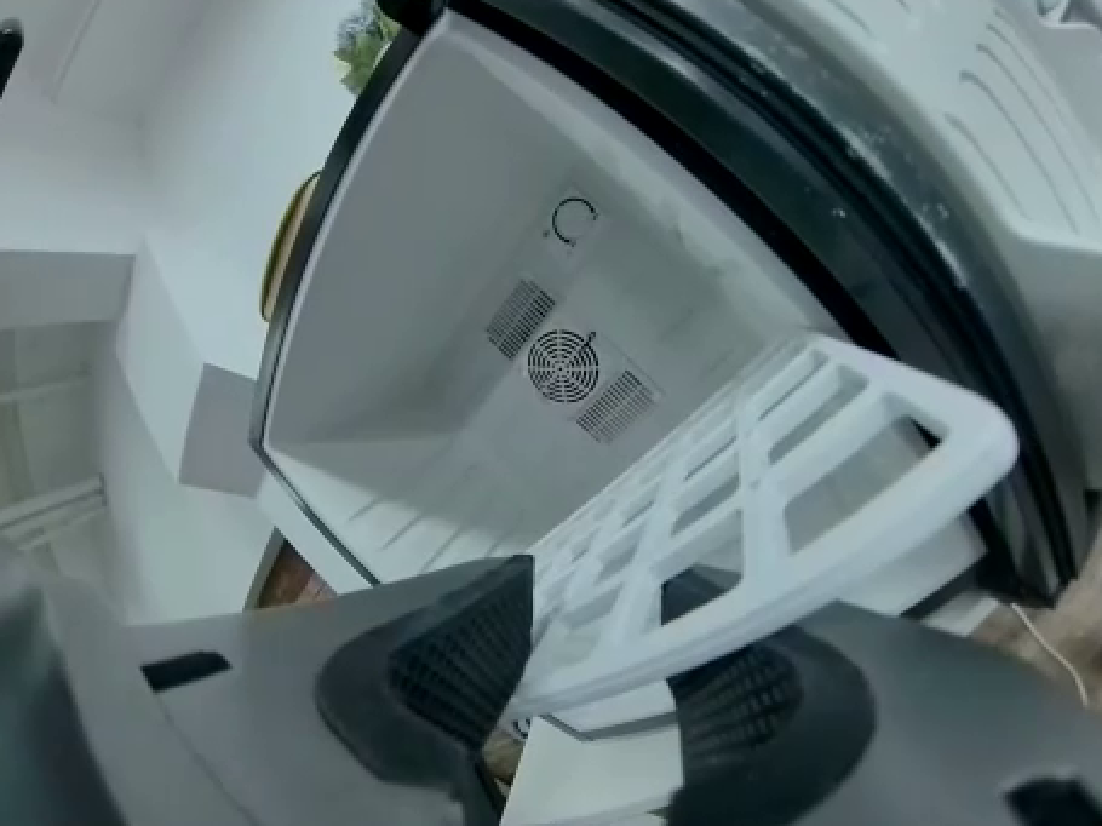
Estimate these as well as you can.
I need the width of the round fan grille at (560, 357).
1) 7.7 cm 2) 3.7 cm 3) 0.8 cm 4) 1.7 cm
1
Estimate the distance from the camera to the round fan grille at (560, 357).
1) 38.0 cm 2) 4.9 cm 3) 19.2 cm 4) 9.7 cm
1
